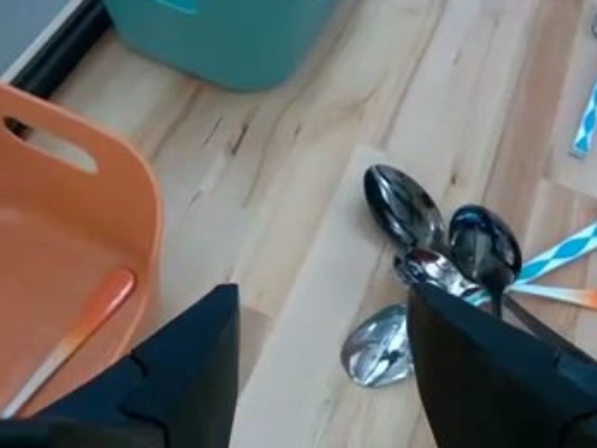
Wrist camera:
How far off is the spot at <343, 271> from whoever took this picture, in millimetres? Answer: 364 millimetres
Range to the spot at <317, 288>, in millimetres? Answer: 358 millimetres
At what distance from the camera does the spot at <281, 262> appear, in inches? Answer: 14.3 inches
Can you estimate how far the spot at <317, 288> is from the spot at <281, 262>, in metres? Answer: 0.029 metres
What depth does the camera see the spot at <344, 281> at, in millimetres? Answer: 361 millimetres
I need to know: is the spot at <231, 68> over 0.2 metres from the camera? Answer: Yes
